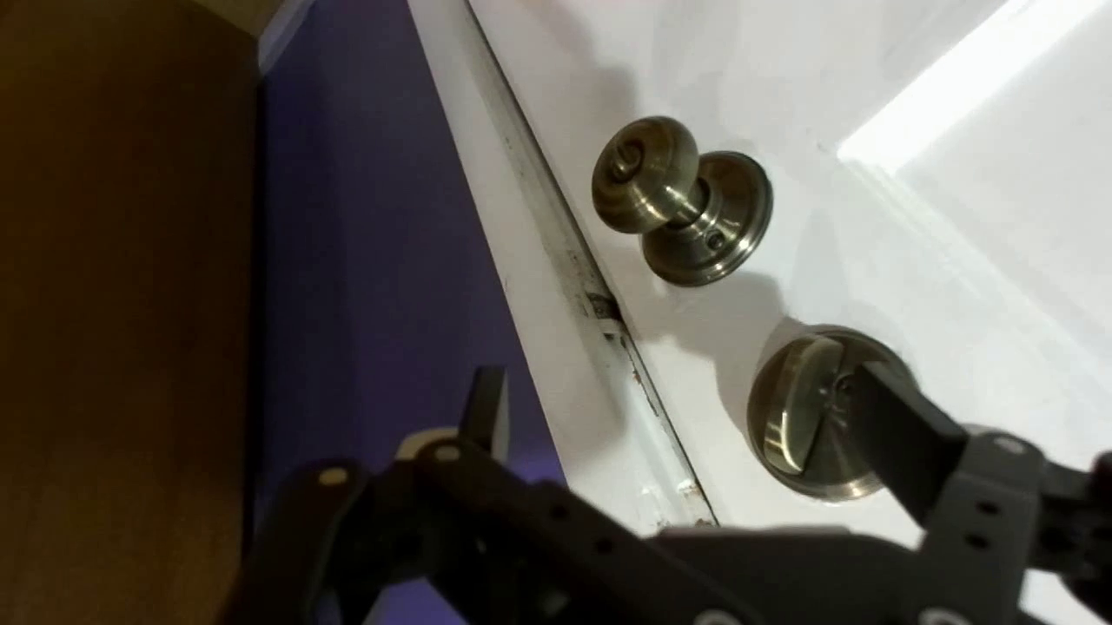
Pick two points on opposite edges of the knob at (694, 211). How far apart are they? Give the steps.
Actual size ≈ 7.9 cm
Edges: (596, 162), (757, 243)
Size in the image = √((757 - 596)² + (243 - 162)²) = 180 px
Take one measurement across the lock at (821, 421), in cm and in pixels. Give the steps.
Actual size ≈ 6.2 cm
Edges: (798, 492), (851, 330)
Size in the image = √((851 - 798)² + (492 - 330)²) = 170 px
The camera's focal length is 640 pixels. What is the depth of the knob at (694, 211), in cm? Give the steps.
Distance = focal length · actual size / size in the image = 640 · 7.9 / 180 = 28.1 cm
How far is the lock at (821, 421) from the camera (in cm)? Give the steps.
Distance = focal length · actual size / size in the image = 640 · 6.2 / 170 = 23.3 cm
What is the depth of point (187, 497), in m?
0.47
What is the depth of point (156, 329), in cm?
54.0
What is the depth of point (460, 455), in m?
0.11
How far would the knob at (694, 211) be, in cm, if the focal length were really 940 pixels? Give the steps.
Distance = focal length · actual size / size in the image = 940 · 7.9 / 180 = 41.3 cm
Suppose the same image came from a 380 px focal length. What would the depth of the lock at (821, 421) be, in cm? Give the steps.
Distance = focal length · actual size / size in the image = 380 · 6.2 / 170 = 13.9 cm
